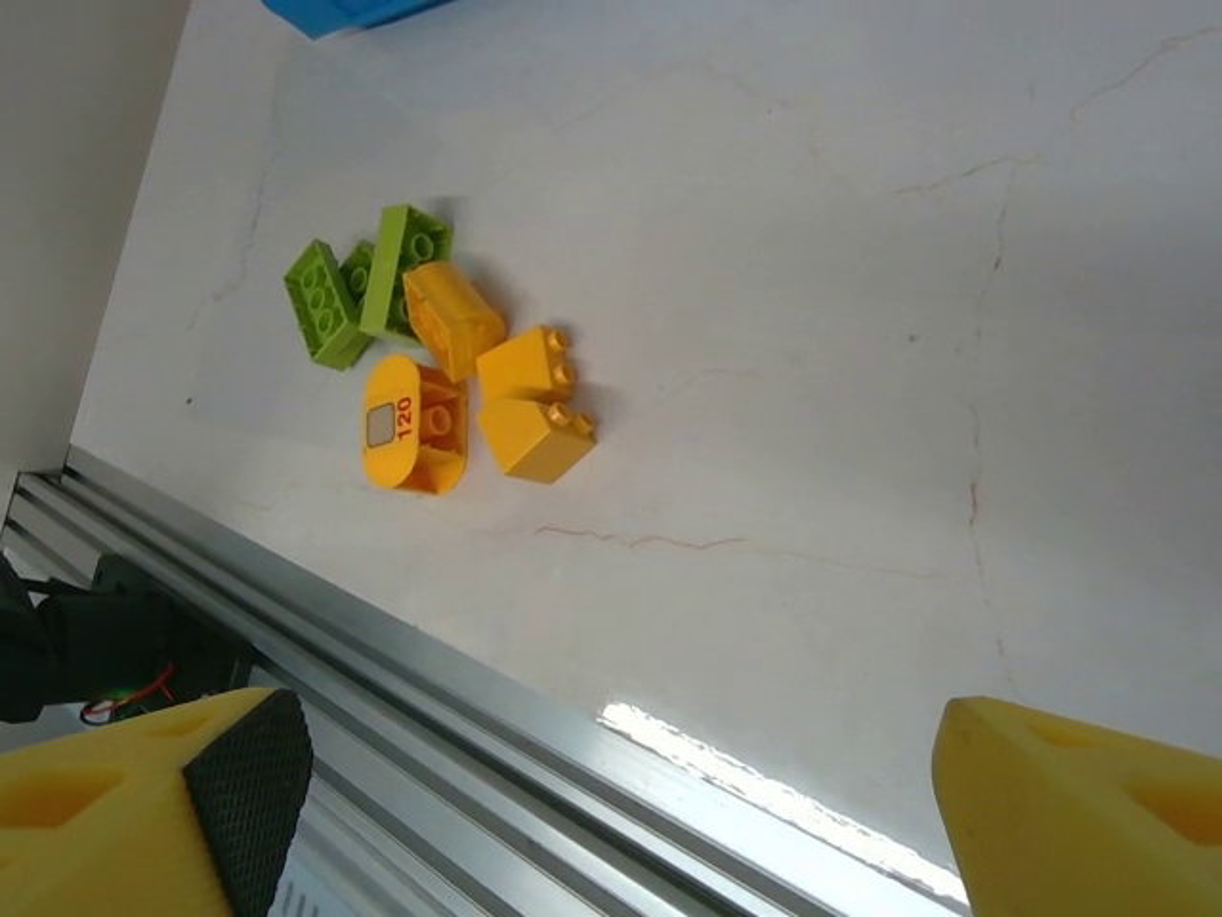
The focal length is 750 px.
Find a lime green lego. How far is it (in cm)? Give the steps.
Position in the image: (329, 319)
Edges: (300, 256), (348, 366)
Apparent size = √((348 − 300)² + (366 − 256)²) = 120 px
True size ≈ 6.5 cm
Distance = focal length × true size / apparent size = 750 × 6.5 / 120 = 40.6 cm
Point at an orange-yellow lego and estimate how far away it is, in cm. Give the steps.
Position in the image: (451, 316)
Edges: (407, 272), (481, 355)
Apparent size = √((481 − 407)² + (355 − 272)²) = 111 px
True size ≈ 5.2 cm
Distance = focal length × true size / apparent size = 750 × 5.2 / 111 = 35.1 cm
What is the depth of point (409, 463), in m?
0.33
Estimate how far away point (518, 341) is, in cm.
32.7
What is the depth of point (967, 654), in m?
0.23
